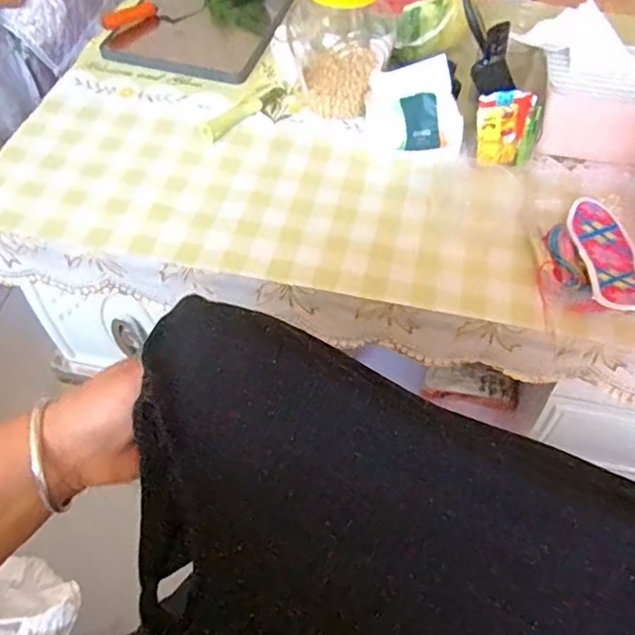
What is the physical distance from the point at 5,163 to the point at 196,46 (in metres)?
0.416

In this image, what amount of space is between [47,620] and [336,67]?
2.567 ft

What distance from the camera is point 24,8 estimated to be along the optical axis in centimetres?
130.1

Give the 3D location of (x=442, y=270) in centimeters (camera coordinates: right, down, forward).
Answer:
(15.3, -5.7, 74.6)

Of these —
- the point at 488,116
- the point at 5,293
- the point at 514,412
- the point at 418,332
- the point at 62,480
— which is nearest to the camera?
the point at 62,480

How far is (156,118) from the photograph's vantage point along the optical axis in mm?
924

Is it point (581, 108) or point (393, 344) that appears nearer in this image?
point (393, 344)

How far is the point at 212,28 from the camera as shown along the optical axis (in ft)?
3.645

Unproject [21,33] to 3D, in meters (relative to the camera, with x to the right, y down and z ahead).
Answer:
(-0.618, -0.593, 1.302)

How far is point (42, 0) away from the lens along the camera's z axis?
1.319 meters

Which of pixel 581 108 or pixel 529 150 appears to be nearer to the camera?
pixel 529 150

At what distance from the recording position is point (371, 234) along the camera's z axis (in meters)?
0.785

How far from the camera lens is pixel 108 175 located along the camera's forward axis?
33.49 inches

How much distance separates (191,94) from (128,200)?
25.1 cm

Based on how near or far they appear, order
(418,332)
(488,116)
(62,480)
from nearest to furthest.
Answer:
1. (62,480)
2. (418,332)
3. (488,116)

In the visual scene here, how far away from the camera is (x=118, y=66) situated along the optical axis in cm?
100.9

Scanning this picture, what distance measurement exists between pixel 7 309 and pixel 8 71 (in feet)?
1.629

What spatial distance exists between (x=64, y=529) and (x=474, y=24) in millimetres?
931

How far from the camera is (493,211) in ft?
2.575

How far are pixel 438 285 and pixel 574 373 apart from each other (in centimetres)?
19.9

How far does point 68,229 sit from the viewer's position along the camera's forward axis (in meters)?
0.778

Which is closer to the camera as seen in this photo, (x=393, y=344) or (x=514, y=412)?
(x=393, y=344)

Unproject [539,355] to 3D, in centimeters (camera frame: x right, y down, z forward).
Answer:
(26.6, 4.6, 72.9)
